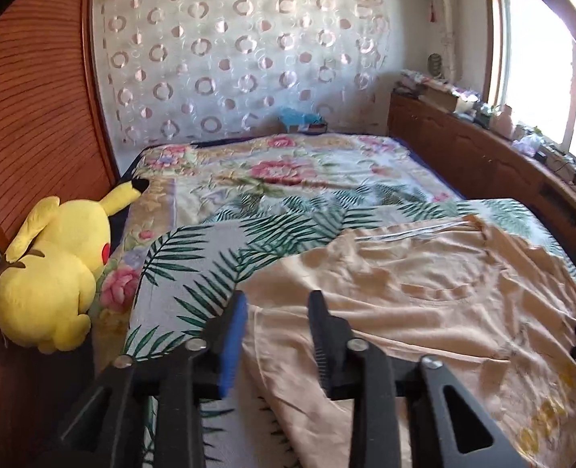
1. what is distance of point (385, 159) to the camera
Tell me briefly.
In this image, the depth of point (385, 159) is roughly 110.8 cm.
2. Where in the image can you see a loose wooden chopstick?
I don't see any loose wooden chopstick in this image.
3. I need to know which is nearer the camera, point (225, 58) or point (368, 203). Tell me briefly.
Of point (225, 58) and point (368, 203), nearest the camera position is point (368, 203).
